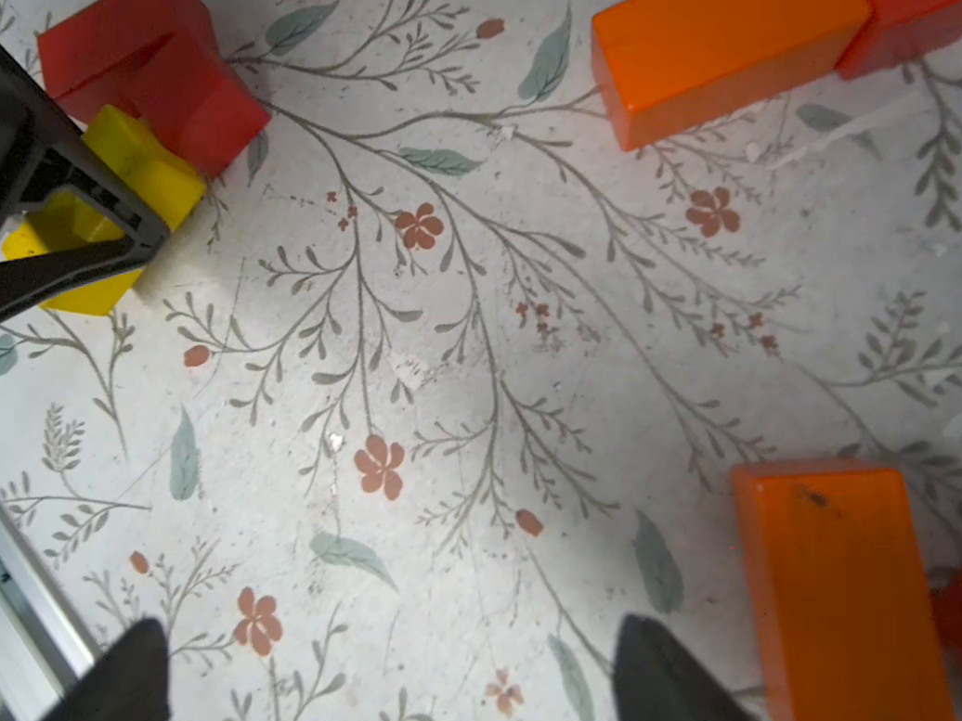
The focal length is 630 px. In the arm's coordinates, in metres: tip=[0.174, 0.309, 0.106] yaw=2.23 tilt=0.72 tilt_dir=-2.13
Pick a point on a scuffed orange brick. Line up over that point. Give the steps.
Scuffed orange brick: pixel (841, 624)
Where the gripper would land: (497, 551)
Offset right in the picture ~ 0.078 m
Offset up in the picture ~ -0.005 m
Picture right, in the arm's axes = (cos(yaw), sin(yaw)) = (cos(2.23), sin(2.23)) = (-0.612, 0.790)
Picture up, in the arm's axes = (-sin(yaw), cos(yaw)) = (-0.790, -0.612)
Move = offset right * picture right + offset up * picture up = 0.078 * (-0.612, 0.790) + (-0.005) * (-0.790, -0.612) = (-0.044, 0.065) m
New position = tip + move = (0.174, 0.309) + (-0.044, 0.065) = (0.130, 0.374) m
Length of the move = sqrt((-0.044)**2 + 0.065**2) = 0.078 m
Lined up before moving (within 0.02 m)? 0.078 >= 0.02, so no
